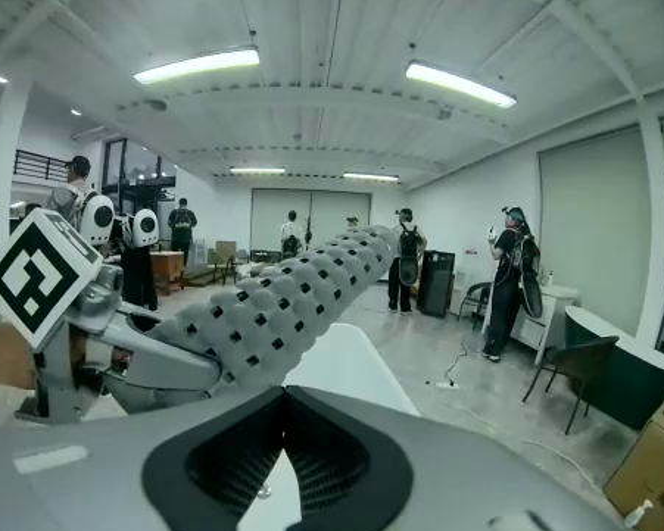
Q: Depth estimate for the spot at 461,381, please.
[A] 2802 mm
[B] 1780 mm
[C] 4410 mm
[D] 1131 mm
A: [B]
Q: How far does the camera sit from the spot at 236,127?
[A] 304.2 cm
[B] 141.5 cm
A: [A]
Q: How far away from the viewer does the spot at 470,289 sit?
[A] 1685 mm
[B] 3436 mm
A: [B]
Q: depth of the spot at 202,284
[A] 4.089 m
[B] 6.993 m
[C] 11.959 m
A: [A]
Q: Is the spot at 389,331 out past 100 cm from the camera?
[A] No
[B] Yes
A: [B]
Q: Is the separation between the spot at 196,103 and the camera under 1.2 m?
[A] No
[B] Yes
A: [A]
